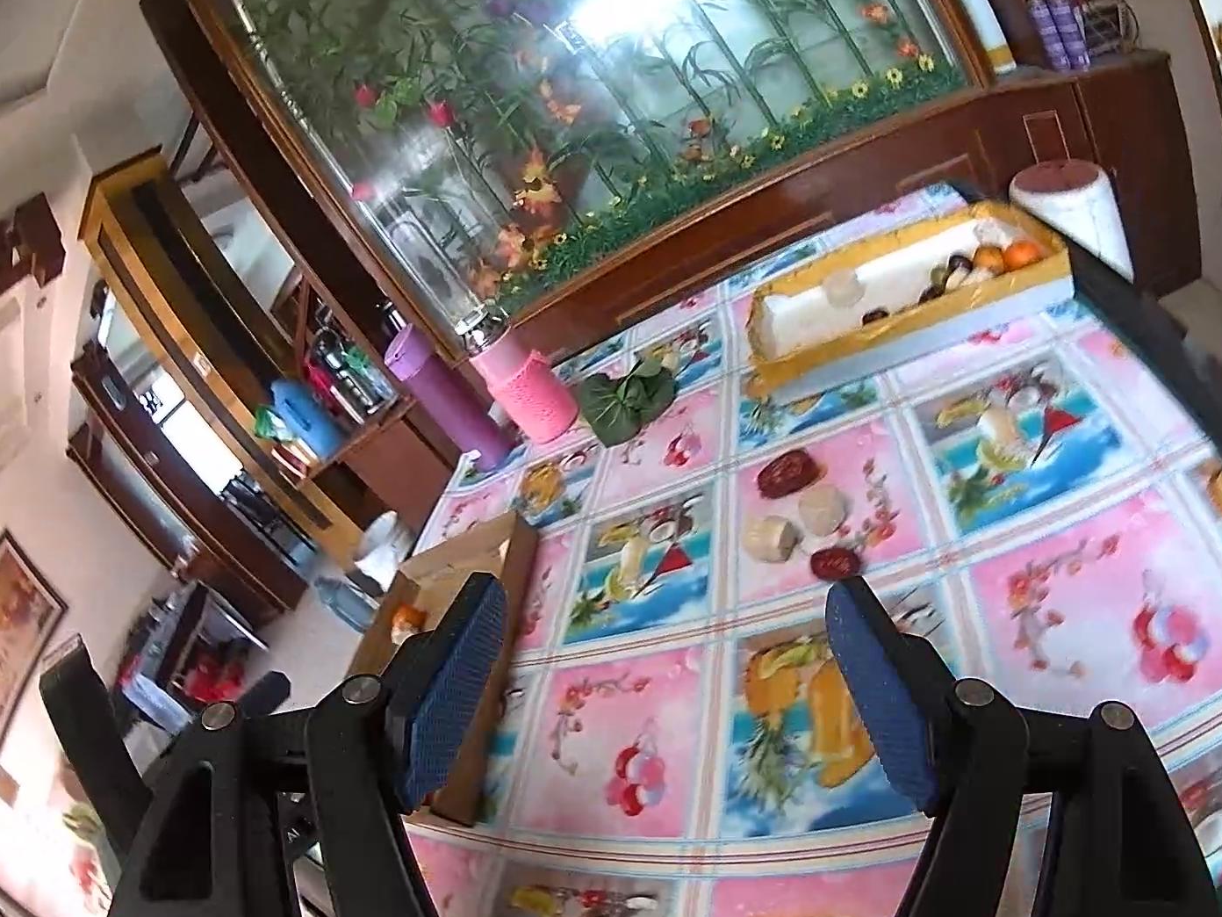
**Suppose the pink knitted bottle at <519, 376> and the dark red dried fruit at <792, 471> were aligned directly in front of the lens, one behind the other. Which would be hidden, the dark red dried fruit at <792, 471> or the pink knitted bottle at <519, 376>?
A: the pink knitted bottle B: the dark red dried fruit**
A

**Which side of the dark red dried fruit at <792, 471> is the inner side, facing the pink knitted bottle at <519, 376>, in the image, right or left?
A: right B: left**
B

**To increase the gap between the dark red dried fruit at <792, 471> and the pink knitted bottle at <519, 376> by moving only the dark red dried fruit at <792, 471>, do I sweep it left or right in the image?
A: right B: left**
A

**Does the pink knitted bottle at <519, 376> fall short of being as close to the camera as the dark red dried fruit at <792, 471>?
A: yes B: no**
A

